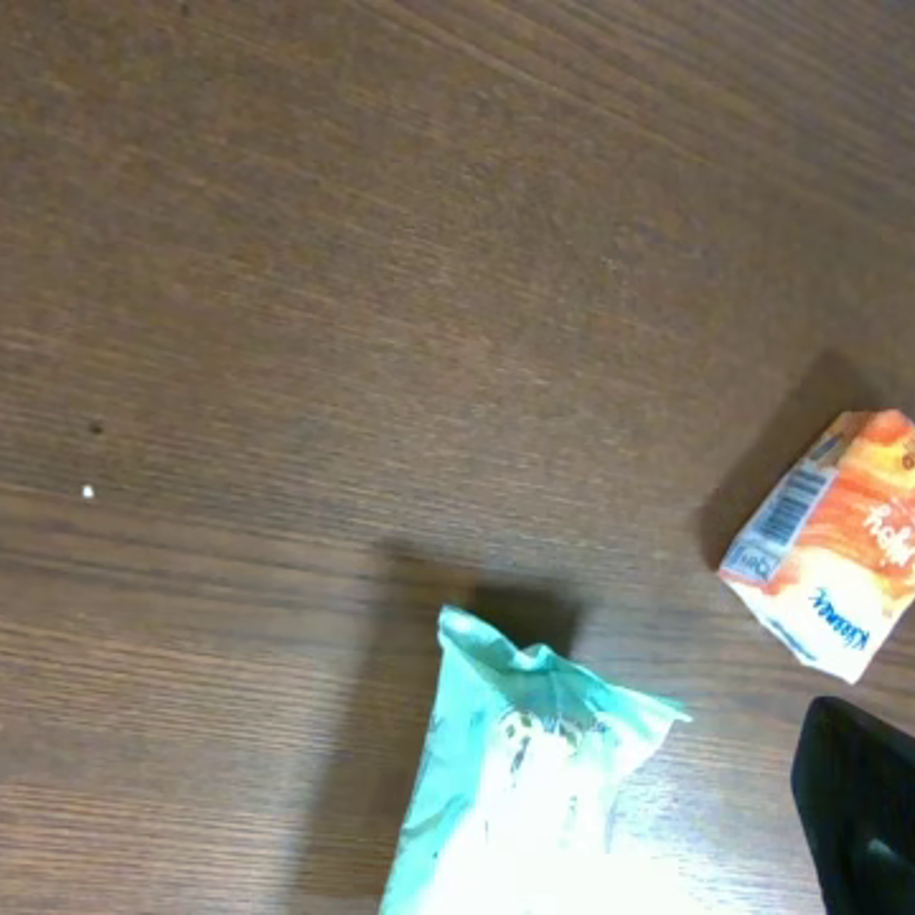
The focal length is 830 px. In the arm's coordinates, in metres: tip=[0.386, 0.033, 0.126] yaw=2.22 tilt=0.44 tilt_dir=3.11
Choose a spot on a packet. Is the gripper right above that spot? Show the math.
Packet: pixel (860, 522)
Where the gripper would land: (249, 523)
Error right in the image ≈ 0.187 m
Error up in the image ≈ -0.005 m
Image right, in the arm's axes = (cos(yaw), sin(yaw)) = (cos(2.22), sin(2.22)) = (-0.605, 0.797)
Image up, in the arm's axes = (-sin(yaw), cos(yaw)) = (-0.797, -0.605)
Move = error right × image right + error up × image up = 0.187 × (-0.605, 0.797) + (-0.005) × (-0.797, -0.605) = (-0.109, 0.152) m
New position = tip + move = (0.386, 0.033) + (-0.109, 0.152) = (0.277, 0.185) m
Distance to move = √((-0.109)² + 0.152²) = 0.187 m
Lined up (within 0.02 m)? 0.187 ≥ 0.02, so no
